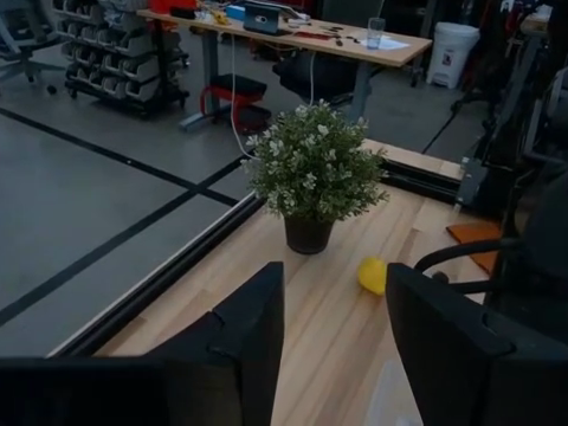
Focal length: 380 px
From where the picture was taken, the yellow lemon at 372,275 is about 0.52 m away.
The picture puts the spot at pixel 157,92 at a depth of 3.24 m.
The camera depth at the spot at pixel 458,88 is 4.47 m.
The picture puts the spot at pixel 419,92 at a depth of 4.25 m.
